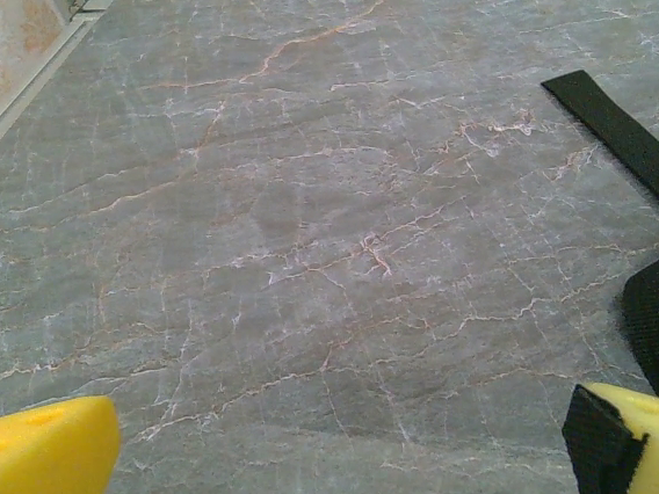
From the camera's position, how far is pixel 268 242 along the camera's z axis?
204mm

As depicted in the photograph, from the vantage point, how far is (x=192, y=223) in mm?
216

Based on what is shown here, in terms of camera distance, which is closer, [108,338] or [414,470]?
[414,470]

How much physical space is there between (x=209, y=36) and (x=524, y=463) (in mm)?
314

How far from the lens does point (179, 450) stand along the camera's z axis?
0.155 m

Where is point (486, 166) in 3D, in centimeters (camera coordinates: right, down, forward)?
(7.6, -3.9, 21.9)

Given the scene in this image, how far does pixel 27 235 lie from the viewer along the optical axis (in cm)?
22.1

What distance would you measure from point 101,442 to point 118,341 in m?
0.099

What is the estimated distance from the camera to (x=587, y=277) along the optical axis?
7.03 inches

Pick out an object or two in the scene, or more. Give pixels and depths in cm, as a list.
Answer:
- black strap (631,147): 21.6 cm

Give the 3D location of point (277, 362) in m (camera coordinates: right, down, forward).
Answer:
(-0.019, 0.043, 0.170)

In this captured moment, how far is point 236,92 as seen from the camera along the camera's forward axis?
0.903ft

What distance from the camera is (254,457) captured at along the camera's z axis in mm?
152

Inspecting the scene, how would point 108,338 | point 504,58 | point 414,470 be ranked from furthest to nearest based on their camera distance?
1. point 504,58
2. point 108,338
3. point 414,470

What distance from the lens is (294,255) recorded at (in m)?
0.199

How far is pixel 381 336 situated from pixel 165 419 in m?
0.083

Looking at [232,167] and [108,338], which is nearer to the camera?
[108,338]

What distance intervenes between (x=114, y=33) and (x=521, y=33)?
0.942 feet
